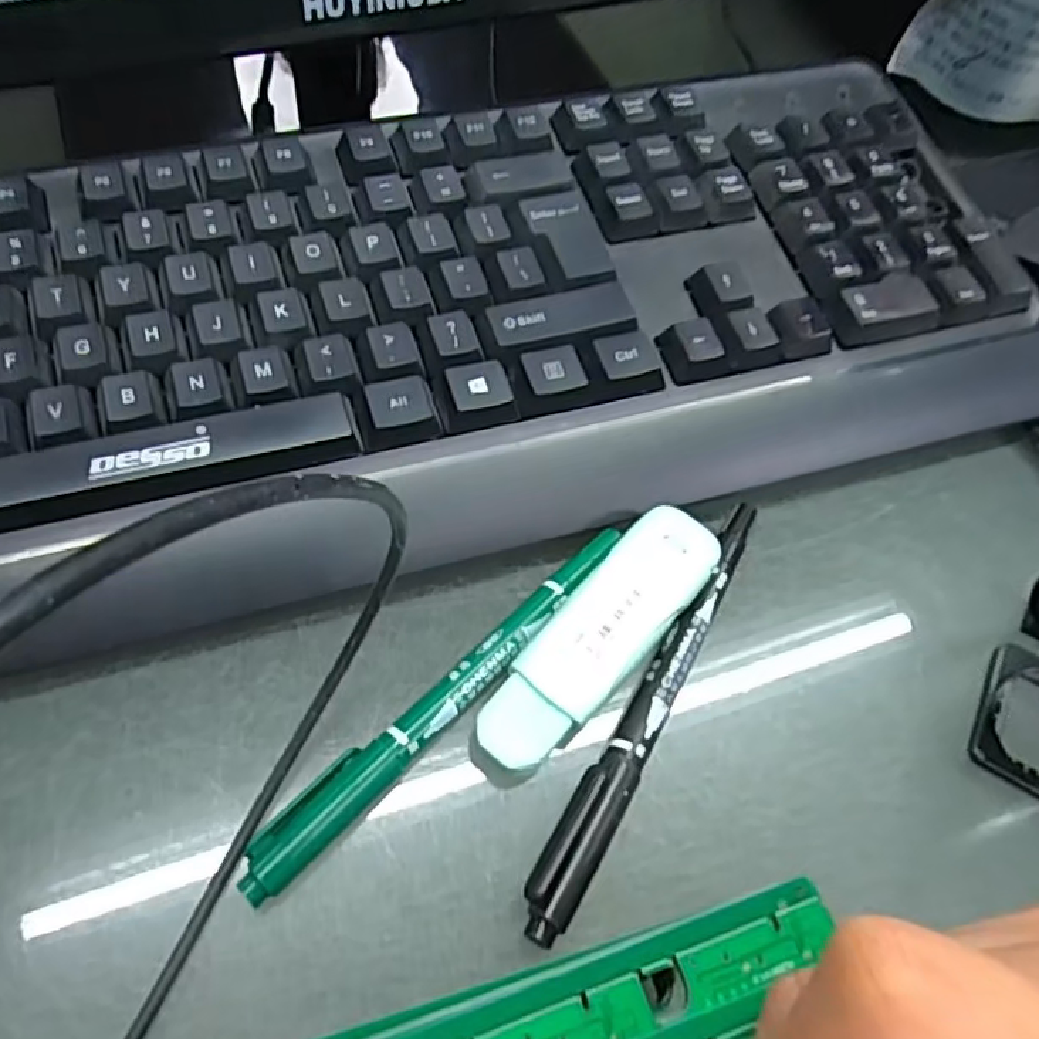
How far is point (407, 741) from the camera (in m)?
0.209
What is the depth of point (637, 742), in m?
0.215
